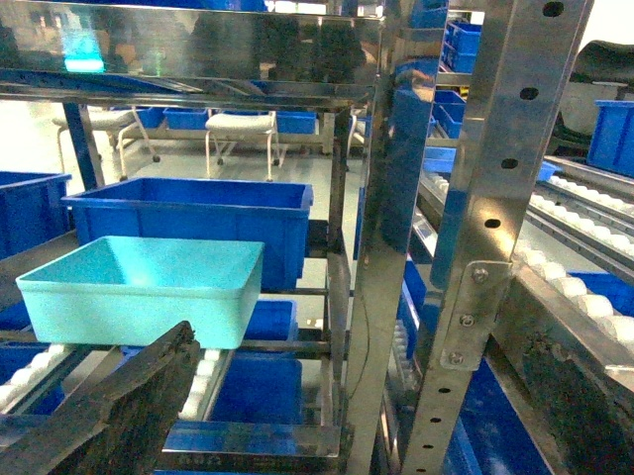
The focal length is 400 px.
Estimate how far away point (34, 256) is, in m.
0.814
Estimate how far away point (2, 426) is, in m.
0.438
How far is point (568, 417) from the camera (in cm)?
8.1
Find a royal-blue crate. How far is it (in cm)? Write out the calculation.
Position in the image: (104, 215)
Endpoints: (76, 226), (307, 237)
Apparent size = √((307 − 76)² + (237 − 226)²) = 231 px
Actual size ≈ 47.4 cm
Depth = focal length × actual size ÷ apparent size = 400 × 47.4 ÷ 231 = 82.1 cm
